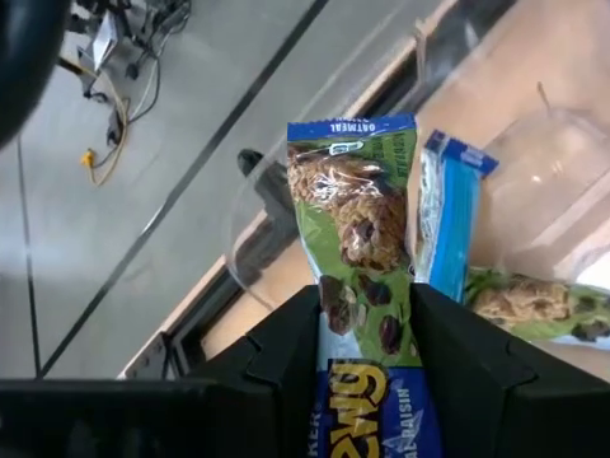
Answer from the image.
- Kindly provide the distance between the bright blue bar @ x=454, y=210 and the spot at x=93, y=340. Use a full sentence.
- The straight-line distance between the bright blue bar @ x=454, y=210 and the spot at x=93, y=340 is 253.7 cm.
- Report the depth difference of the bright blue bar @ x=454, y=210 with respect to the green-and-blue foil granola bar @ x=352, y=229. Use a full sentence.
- Seen from the camera, the bright blue bar @ x=454, y=210 lies further off than the green-and-blue foil granola bar @ x=352, y=229 by about 9.6 cm.
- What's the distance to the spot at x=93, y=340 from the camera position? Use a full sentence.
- From the viewpoint of this photo, the spot at x=93, y=340 is 232.2 cm away.
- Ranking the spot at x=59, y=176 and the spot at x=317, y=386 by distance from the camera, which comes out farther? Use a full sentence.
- Between the spot at x=59, y=176 and the spot at x=317, y=386, the greater distance from the camera belongs to the spot at x=59, y=176.
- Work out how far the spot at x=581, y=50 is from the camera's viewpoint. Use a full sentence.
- The camera is separated from the spot at x=581, y=50 by 20.2 cm.
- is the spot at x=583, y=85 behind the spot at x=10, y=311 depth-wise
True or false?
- false
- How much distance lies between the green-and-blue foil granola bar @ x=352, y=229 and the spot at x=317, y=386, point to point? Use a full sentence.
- A straight line from the green-and-blue foil granola bar @ x=352, y=229 to the spot at x=317, y=386 would be 3.6 cm long.
